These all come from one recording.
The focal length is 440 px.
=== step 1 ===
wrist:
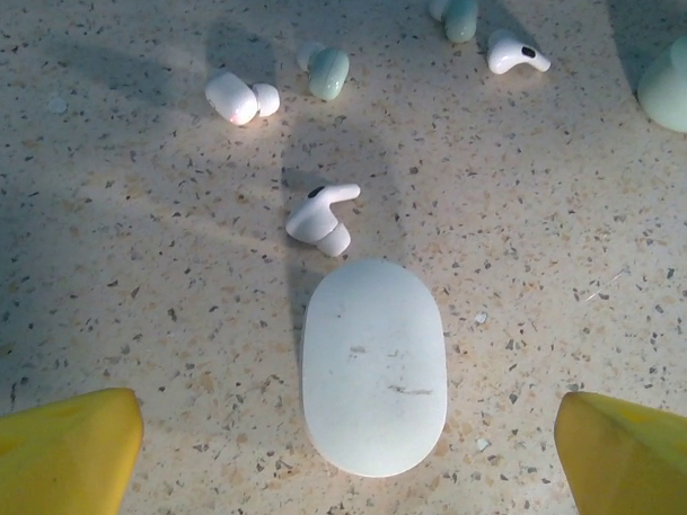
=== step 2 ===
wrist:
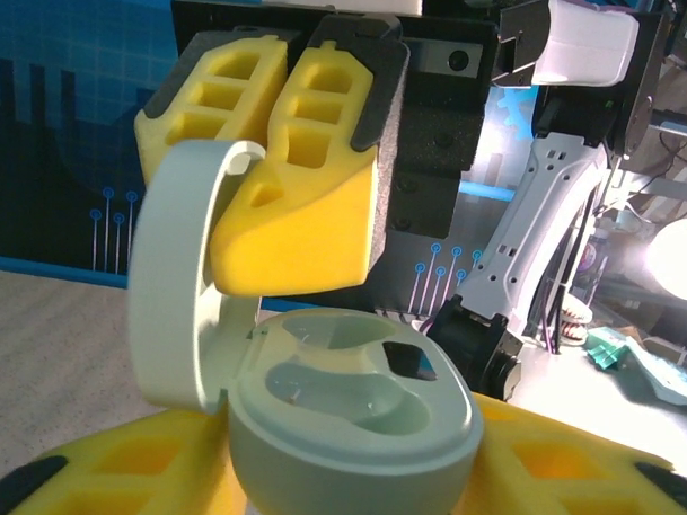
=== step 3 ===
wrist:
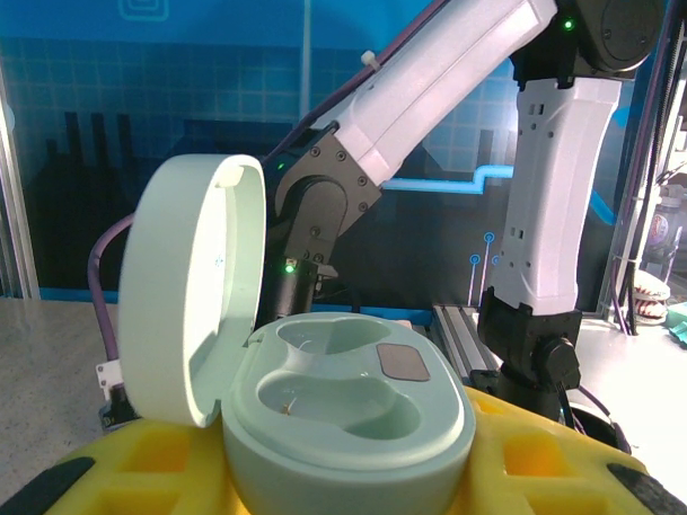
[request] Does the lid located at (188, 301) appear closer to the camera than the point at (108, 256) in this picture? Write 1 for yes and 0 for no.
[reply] 1
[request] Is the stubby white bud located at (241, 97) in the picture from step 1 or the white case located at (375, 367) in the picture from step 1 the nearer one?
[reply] The white case is nearer the lens.
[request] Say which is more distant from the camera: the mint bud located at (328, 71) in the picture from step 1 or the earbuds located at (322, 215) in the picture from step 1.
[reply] The mint bud is farther.
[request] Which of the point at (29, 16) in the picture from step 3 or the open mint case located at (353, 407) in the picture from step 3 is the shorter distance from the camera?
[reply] The open mint case located at (353, 407) in the picture from step 3 is closest.
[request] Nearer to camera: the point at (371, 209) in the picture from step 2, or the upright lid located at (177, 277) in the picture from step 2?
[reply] The upright lid located at (177, 277) in the picture from step 2 is in front.
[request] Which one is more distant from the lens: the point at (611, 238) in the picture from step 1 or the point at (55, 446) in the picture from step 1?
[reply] The point at (611, 238) in the picture from step 1 is more distant.
